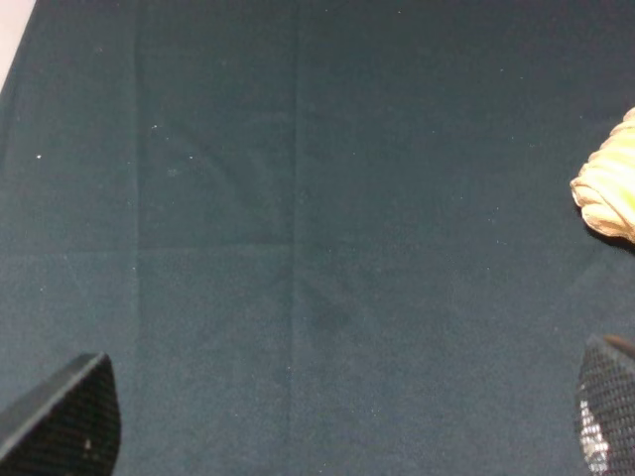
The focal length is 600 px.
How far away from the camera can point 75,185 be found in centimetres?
42.9

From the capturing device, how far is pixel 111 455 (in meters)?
0.11

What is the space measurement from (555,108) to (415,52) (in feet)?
0.39

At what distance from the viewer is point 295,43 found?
0.50 m

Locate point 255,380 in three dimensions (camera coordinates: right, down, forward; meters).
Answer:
(-0.036, 0.085, 0.354)

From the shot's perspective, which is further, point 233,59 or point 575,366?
point 233,59

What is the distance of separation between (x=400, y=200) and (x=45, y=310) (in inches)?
9.50

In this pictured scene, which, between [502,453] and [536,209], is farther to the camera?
[536,209]

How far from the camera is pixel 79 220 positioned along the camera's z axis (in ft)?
1.36

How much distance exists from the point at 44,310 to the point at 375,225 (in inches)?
8.60

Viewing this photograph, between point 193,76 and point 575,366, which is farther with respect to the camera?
point 193,76

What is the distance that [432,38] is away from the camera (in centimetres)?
50.3

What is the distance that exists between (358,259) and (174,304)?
0.12m

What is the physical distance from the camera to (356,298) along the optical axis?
0.38m

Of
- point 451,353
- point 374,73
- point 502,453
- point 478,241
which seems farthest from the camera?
point 374,73

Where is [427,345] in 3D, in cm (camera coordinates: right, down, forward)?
(6.6, 6.6, 36.4)

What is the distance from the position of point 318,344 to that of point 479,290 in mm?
108

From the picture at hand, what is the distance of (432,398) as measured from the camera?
34.8cm

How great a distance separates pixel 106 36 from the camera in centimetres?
51.0

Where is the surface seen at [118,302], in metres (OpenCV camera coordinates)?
(-0.125, 0.043, 0.382)

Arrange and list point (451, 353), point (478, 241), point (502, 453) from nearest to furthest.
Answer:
1. point (502, 453)
2. point (451, 353)
3. point (478, 241)

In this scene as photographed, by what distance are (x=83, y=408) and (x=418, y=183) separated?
0.35m

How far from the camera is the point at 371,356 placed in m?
0.36
